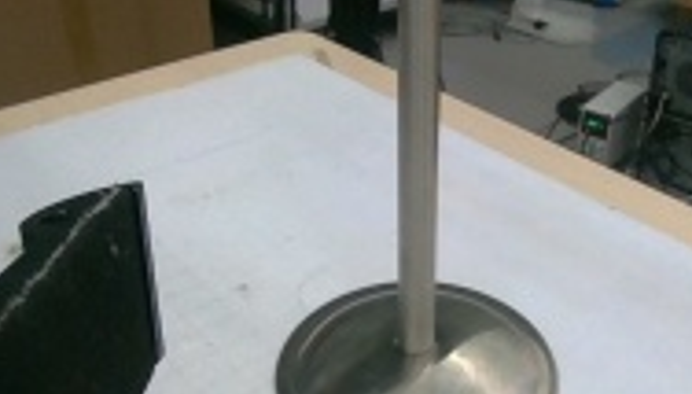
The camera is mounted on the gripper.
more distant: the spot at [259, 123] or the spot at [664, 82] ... spot at [664, 82]
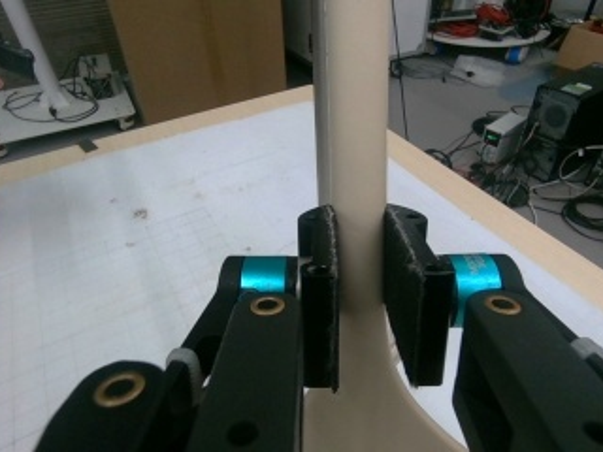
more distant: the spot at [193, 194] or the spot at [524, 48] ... spot at [524, 48]
